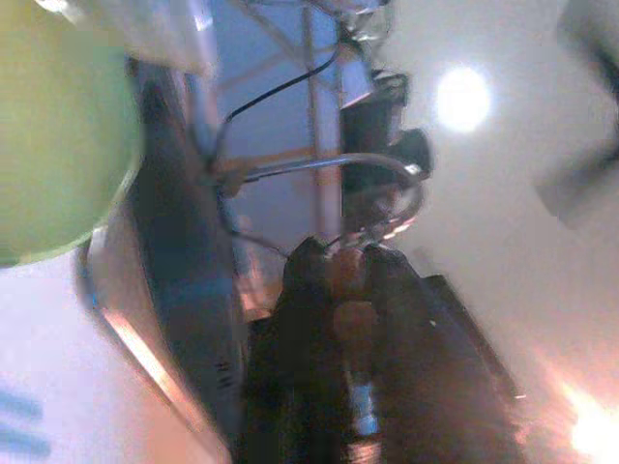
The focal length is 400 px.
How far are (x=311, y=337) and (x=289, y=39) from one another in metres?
0.511

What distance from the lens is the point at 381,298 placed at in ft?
0.236

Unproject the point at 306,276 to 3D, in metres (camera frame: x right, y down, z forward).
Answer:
(-0.001, 0.009, 0.080)

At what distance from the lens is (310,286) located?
7.6cm

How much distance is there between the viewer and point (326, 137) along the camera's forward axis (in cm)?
60.3

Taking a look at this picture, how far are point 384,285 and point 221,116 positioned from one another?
530mm

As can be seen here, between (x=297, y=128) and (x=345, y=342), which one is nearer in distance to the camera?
(x=345, y=342)

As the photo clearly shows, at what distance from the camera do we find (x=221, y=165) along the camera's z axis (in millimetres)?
600

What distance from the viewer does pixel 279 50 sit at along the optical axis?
507 mm

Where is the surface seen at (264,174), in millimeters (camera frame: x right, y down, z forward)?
(-77, -96, 639)

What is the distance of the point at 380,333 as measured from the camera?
6.6 cm

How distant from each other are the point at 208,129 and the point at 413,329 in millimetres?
547

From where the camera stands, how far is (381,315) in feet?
0.225

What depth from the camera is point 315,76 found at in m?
0.540

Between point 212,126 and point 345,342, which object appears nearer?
point 345,342

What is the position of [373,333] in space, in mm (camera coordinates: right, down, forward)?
(11, 17, 67)

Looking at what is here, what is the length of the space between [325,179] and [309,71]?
188 millimetres

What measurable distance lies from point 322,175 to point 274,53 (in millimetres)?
215

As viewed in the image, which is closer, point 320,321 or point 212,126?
point 320,321

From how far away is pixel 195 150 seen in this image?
0.515 metres
